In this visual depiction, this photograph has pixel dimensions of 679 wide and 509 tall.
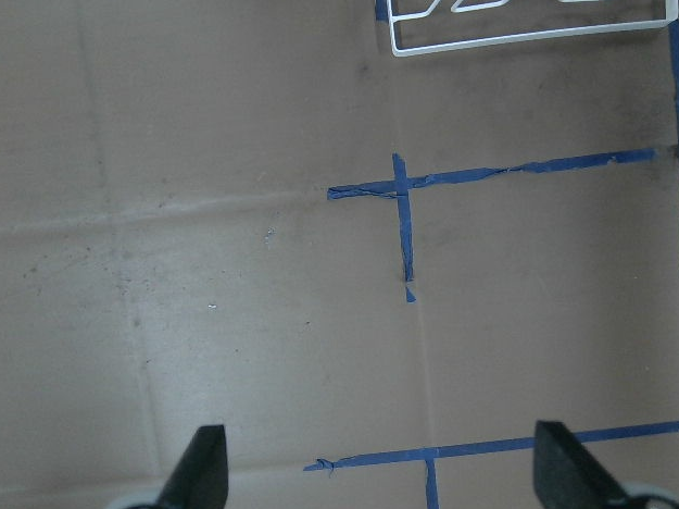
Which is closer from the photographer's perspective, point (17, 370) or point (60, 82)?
point (60, 82)

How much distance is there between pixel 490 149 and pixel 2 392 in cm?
48.6

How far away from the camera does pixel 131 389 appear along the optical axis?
17.94 inches

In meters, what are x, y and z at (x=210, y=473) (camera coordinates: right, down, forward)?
(-0.033, 0.056, 0.128)

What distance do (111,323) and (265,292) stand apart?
0.463 ft

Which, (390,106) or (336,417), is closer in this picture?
(390,106)

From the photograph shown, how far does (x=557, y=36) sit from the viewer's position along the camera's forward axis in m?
0.416

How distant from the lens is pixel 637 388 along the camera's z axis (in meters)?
0.445

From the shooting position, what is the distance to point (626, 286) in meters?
0.436

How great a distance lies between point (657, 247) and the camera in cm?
43.2

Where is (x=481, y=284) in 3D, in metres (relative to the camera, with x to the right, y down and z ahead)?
(0.124, 0.026, 0.439)

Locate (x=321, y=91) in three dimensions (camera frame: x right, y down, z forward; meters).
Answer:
(-0.016, -0.137, 0.425)

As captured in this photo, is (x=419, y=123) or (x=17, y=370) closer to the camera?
(x=419, y=123)

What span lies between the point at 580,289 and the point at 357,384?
21.1 centimetres

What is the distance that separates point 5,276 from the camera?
447 mm

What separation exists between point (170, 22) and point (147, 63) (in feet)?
0.129

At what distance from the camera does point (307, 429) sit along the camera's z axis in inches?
17.93

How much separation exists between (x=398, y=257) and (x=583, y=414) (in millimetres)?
218

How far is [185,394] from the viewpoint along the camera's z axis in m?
0.455

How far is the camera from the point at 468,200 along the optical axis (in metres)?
0.432

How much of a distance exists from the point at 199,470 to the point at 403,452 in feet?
1.214
